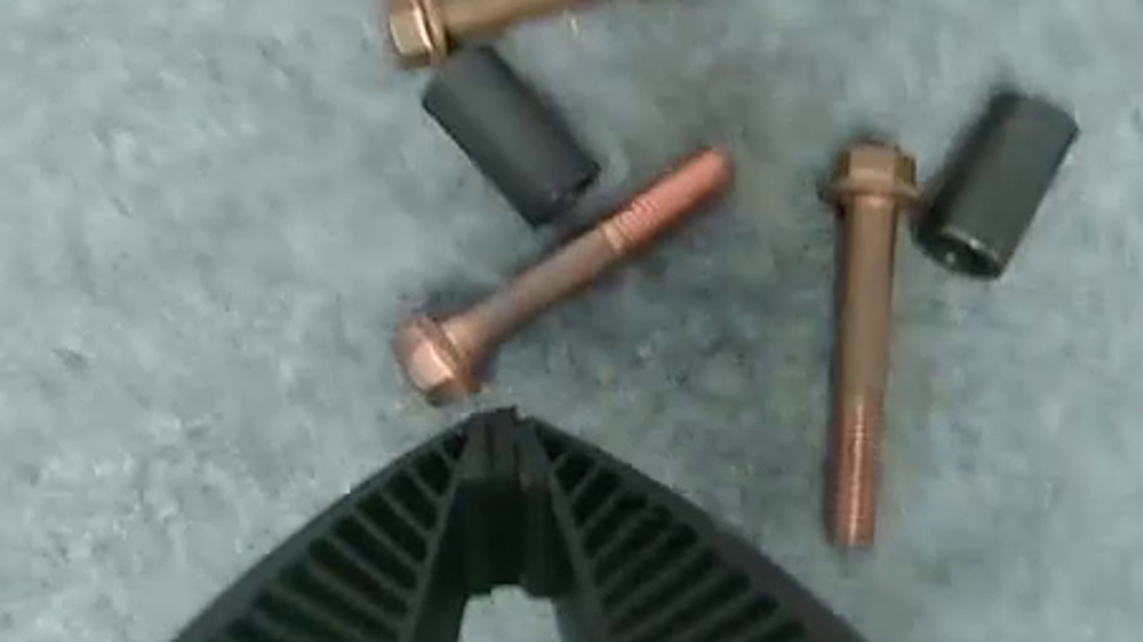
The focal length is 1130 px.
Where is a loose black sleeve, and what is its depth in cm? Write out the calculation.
Pixel: (509, 134)
Endpoints: (447, 60), (575, 202)
Size in the image = √((575 − 447)² + (202 − 60)²) = 191 px
Real size ≈ 3.6 cm
Depth = focal length × real size / size in the image = 1130 × 3.6 / 191 = 21.3 cm
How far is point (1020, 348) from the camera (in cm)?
22.3
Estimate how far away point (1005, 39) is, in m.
0.237
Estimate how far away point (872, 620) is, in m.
0.211
